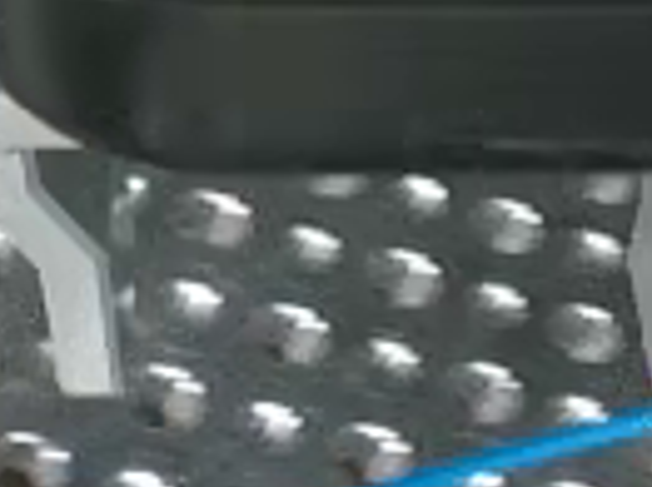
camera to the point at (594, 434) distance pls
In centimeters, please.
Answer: 20.6 cm
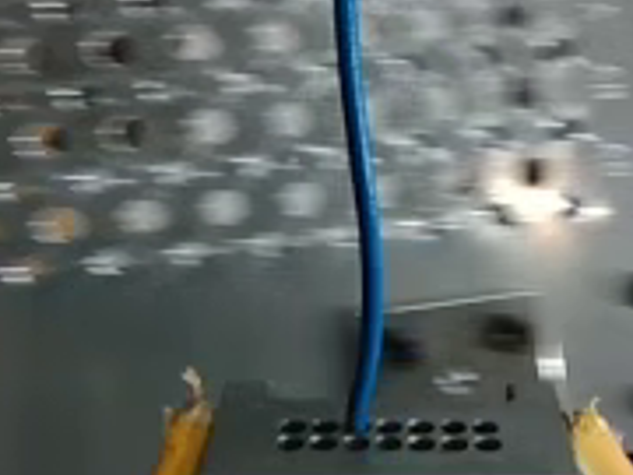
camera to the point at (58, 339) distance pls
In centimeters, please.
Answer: 26.2 cm
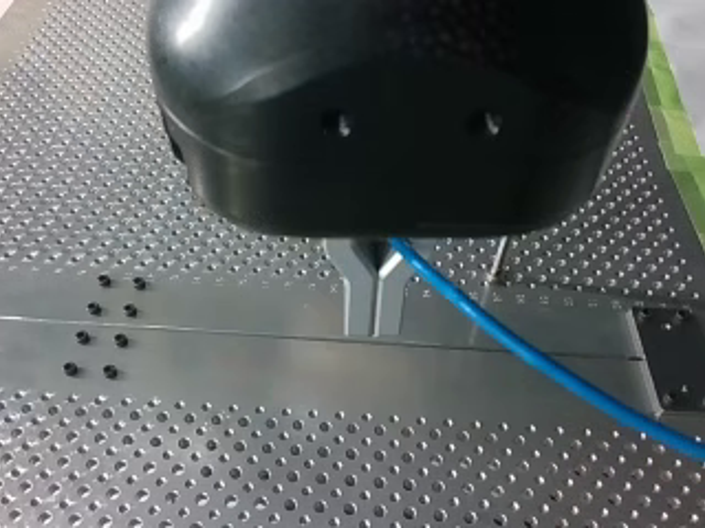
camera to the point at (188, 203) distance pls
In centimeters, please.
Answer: 64.1 cm
